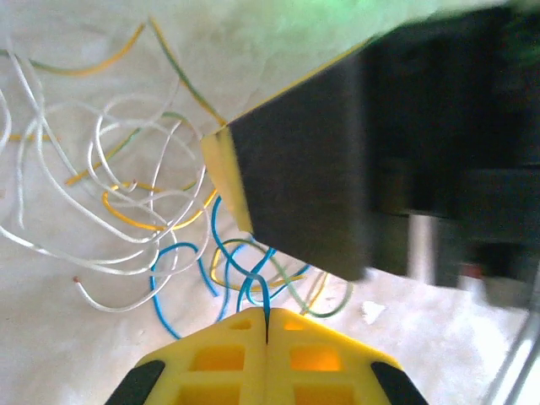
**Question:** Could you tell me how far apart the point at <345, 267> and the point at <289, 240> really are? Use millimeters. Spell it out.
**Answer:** seventeen millimetres

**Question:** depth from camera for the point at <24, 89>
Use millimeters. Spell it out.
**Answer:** one hundred forty-six millimetres

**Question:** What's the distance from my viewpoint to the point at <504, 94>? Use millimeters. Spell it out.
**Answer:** sixty millimetres

